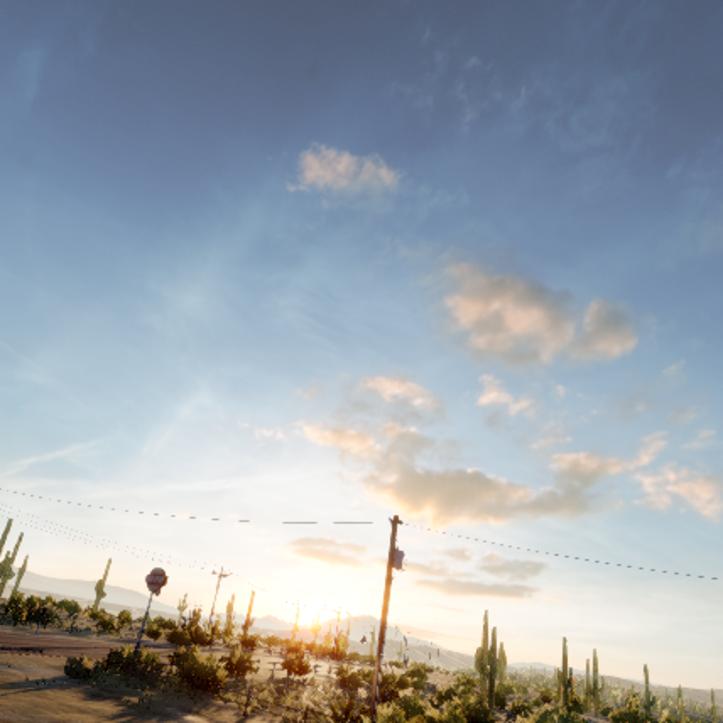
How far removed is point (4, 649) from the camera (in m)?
20.5

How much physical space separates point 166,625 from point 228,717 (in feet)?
196

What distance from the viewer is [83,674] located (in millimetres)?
17856

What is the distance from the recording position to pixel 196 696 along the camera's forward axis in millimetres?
18978

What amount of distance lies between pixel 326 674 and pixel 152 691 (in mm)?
33180

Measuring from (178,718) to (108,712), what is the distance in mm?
2307

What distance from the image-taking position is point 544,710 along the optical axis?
4067 cm

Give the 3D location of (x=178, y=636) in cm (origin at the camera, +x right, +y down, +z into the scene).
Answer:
(-1724, 2606, 4559)

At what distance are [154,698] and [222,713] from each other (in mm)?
2597

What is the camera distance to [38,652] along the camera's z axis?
2161 centimetres

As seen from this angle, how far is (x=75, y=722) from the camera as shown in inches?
468

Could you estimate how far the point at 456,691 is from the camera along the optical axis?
3974cm

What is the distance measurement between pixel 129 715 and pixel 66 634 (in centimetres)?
2730

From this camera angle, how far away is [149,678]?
1982cm

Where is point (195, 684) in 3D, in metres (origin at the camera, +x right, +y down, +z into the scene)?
(-7.20, 14.09, 20.78)

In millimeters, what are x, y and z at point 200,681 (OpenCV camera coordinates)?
(-6479, 12941, 19328)

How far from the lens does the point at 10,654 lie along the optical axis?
2027 cm
